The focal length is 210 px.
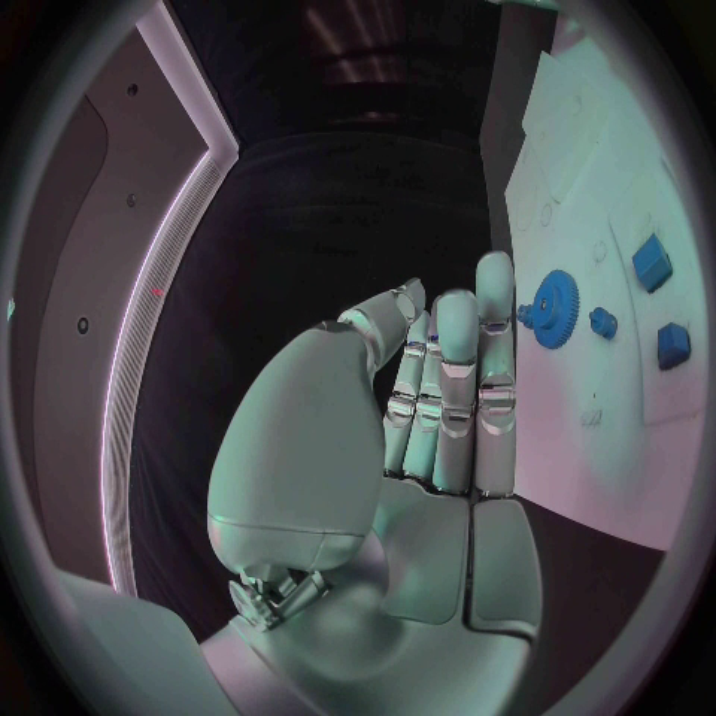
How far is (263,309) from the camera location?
73.9cm

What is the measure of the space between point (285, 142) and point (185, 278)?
3.187ft

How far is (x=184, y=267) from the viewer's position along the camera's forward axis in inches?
36.07

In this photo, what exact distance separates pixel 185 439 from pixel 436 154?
63.46 inches

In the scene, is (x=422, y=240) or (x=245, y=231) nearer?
(x=422, y=240)

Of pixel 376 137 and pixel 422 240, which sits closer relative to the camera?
pixel 422 240

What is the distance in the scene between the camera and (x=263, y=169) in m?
1.002

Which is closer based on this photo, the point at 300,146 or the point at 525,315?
the point at 525,315

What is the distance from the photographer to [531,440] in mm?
167

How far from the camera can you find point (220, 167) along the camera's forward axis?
1.049 metres

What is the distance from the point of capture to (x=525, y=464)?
0.169 meters

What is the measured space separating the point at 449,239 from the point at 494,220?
0.392m

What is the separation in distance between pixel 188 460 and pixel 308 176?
1248 millimetres

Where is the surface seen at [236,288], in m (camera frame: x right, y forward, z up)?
(-0.559, 0.790, 0.253)

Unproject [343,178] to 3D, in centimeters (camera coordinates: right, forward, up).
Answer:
(-8.5, 84.1, 70.7)

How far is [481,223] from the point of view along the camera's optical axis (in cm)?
67.5

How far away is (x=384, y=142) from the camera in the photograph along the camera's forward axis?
2.821 feet
